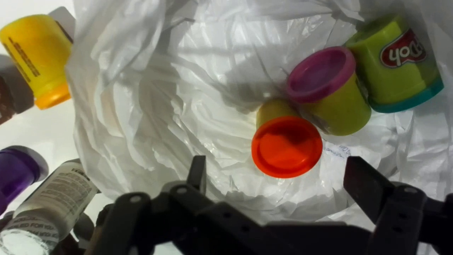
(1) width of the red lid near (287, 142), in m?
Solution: 0.047 m
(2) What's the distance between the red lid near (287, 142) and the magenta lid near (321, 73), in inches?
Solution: 2.3 in
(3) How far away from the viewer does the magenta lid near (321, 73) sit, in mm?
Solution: 192 mm
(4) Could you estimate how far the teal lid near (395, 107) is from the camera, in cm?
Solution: 18.3 cm
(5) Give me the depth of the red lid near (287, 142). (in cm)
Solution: 17.9 cm
